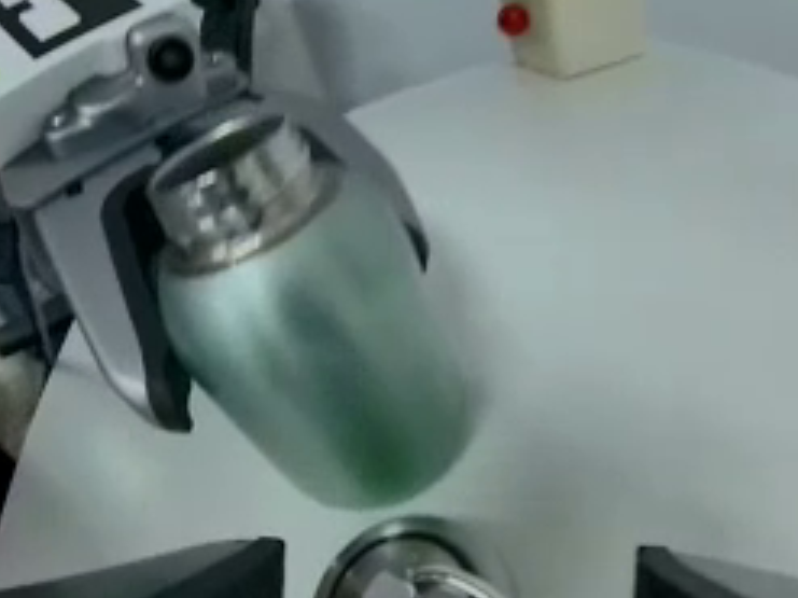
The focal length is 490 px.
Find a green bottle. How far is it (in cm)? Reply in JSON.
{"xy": [289, 276], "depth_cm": 10.1}
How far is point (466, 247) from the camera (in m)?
0.280
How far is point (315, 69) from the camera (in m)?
1.257
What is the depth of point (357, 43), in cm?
105.7
